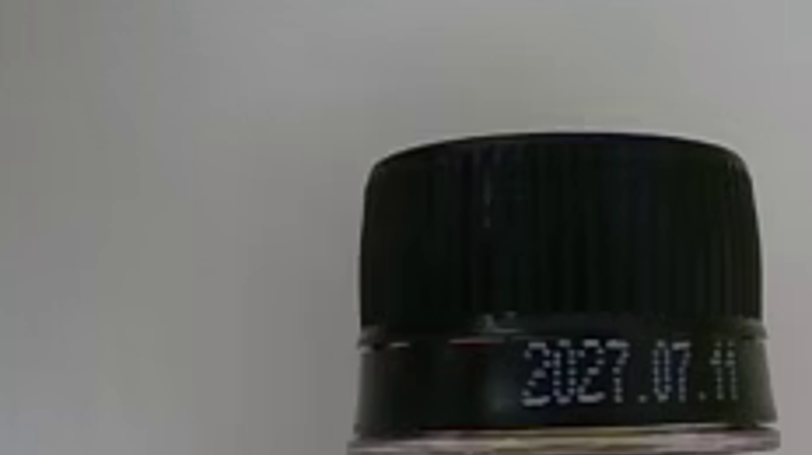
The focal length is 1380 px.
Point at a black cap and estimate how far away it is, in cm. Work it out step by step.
Location: (498, 288)
Endpoints: (361, 294), (760, 283)
Apparent size = √((760 - 361)² + (294 - 283)²) = 399 px
Real size ≈ 3.3 cm
Depth = focal length × real size / apparent size = 1380 × 3.3 / 399 = 11.4 cm
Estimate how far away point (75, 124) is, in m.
0.15
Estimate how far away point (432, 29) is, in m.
0.16
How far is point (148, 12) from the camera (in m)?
0.15
